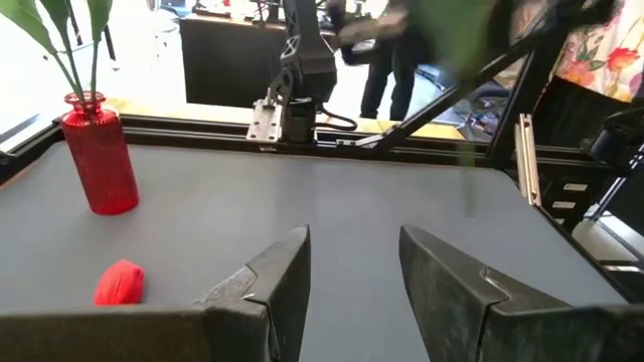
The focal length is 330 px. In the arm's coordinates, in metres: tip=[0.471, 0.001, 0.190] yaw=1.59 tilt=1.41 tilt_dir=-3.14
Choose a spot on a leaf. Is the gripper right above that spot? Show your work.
Leaf: at (25, 16)
Spot straight below the gripper: below the picture
Gap right in the picture ≈ -0.273 m
Gap up in the picture ≈ 0.224 m
Picture right, in the arm's axes = (cos(yaw), sin(yaw)) = (cos(1.59), sin(1.59)) = (-0.019, 1.000)
Picture up, in the arm's axes = (-sin(yaw), cos(yaw)) = (-1.000, -0.019)
Move = gap right × picture right + gap up × picture up = -0.273 × (-0.019, 1.000) + 0.224 × (-1.000, -0.019) = (-0.219, -0.277) m
Goal = tip + move = (0.471, 0.001) + (-0.219, -0.277) = (0.252, -0.276) m
Length of the move = √((-0.219)² + (-0.277)²) = 0.353 m
Lined up (within 0.02 m)? 0.353 ≥ 0.02, so no
